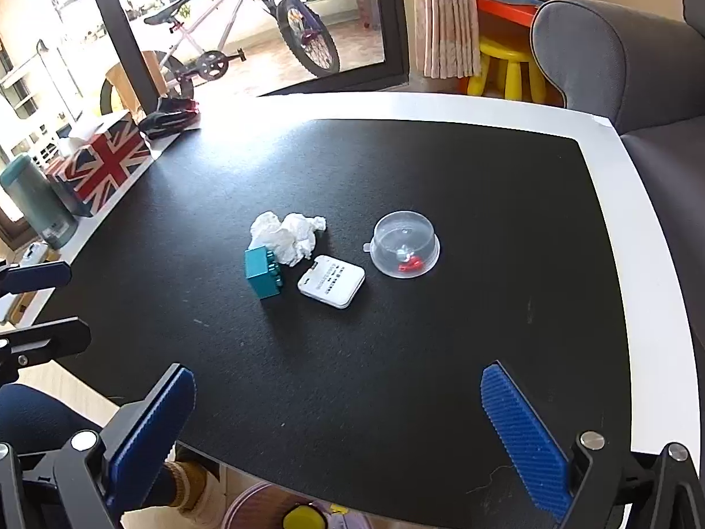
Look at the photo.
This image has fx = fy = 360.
Q1. If a sheet slid horizontally across the camera's lens and covered the crumpled white tissue before the teal bottle @ (37, 207), which side did it come in from, left or right?
A1. right

Q2. If the flat white packet @ (332, 282) were pushed straight toward the teal bottle @ (37, 207), which way would it move from the camera's view, left or right?
A2. left

